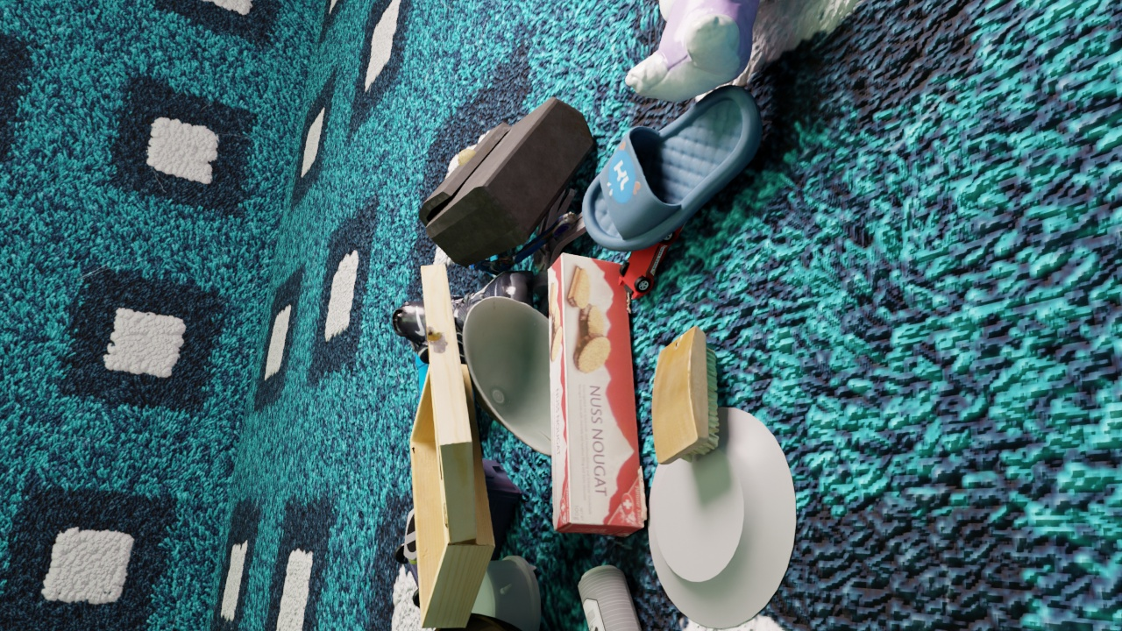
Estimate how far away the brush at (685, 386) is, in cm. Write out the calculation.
Edge pixels: (685, 331), (690, 458)
Physical size across the line of sight ≈ 10.4 cm
Size in pixels = √((690 − 685)² + (458 − 331)²) = 127 px
Focal length ≈ 800 px
Distance = focal length × physical size / size in pixels = 800 × 10.4 / 127 = 65.5 cm
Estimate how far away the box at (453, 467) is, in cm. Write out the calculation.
Edge pixels: (437, 263), (460, 627)
Physical size across the line of sight ≈ 35.3 cm
Size in pixels = √((460 − 437)² + (627 − 263)²) = 365 px
Distance = focal length × physical size / size in pixels = 800 × 35.3 / 365 = 77.4 cm
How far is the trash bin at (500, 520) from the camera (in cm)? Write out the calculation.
Edge pixels: (405, 568), (519, 488)
Physical size across the line of sight ≈ 16.4 cm
Size in pixels = √((519 − 405)² + (568 − 488)²) = 139 px
Distance = focal length × physical size / size in pixels = 800 × 16.4 / 139 = 94.4 cm
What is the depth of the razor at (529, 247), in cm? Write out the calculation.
Edge pixels: (480, 271), (577, 217)
Physical size across the line of sight ≈ 12.5 cm
Size in pixels = √((577 − 480)² + (271 − 217)²) = 111 px
Distance = focal length × physical size / size in pixels = 800 × 12.5 / 111 = 90.1 cm
